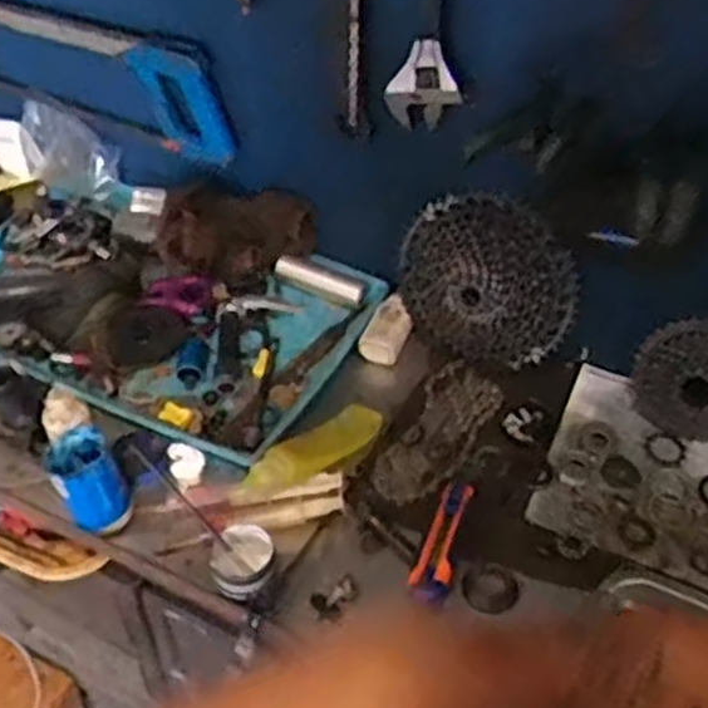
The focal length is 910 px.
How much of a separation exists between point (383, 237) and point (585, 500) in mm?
359

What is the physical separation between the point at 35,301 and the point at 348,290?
0.347 metres

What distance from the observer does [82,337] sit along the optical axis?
39.81 inches

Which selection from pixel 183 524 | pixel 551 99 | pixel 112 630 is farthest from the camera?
pixel 112 630

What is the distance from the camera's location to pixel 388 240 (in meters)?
1.009

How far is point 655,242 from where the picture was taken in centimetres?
82.4

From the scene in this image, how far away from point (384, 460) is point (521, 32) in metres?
0.423

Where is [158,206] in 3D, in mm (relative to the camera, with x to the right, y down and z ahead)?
(-225, -171, 1061)

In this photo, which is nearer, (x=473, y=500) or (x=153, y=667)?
(x=473, y=500)

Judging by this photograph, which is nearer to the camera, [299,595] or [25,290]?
[299,595]

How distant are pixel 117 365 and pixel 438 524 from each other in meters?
0.392

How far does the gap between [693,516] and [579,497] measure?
0.361 feet

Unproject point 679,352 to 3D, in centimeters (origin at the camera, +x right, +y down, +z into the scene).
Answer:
(31.9, -0.2, 87.5)

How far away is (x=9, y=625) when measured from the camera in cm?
129.2

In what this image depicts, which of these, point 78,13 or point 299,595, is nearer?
point 299,595

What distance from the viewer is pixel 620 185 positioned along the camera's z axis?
78.9 cm

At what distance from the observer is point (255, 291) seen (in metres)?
1.086

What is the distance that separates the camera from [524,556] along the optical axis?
0.837 m

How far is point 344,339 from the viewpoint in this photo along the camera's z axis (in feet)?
3.296

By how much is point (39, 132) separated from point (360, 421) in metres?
0.574

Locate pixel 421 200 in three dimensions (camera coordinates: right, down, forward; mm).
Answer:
(71, -163, 955)

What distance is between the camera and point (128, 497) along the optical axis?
0.850 m

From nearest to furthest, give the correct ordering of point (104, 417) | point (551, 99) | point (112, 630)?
1. point (551, 99)
2. point (104, 417)
3. point (112, 630)
